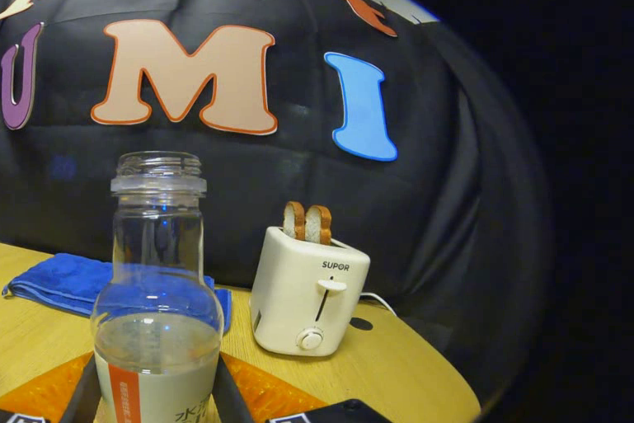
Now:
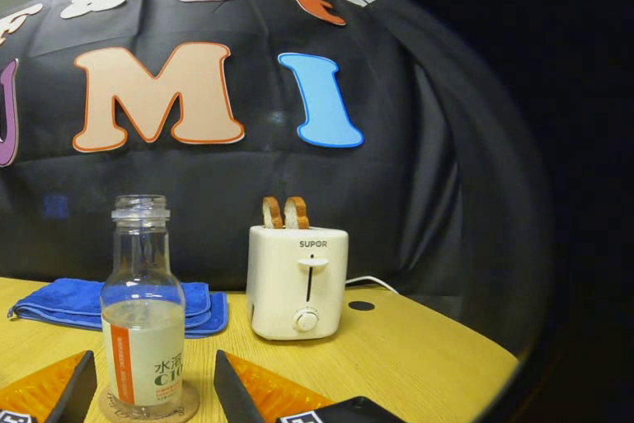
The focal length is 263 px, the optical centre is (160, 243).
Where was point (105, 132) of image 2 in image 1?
[128, 105]
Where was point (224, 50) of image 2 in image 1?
[268, 38]
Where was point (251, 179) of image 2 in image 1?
[276, 176]
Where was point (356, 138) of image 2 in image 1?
[390, 152]
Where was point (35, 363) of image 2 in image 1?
[27, 354]
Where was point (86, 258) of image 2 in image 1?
[90, 231]
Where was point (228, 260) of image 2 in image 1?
[239, 256]
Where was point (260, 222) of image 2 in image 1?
[279, 224]
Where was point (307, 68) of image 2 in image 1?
[353, 72]
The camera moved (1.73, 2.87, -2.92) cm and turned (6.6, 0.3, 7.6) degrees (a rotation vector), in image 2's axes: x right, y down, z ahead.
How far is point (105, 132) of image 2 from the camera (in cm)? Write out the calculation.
Match in image 1: (128, 105)
Lens distortion: too large to triangulate
Depth by eye: about 53.3 cm
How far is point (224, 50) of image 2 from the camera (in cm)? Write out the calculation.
Match in image 1: (268, 38)
Lens distortion: too large to triangulate
Depth by eye: about 44.7 cm
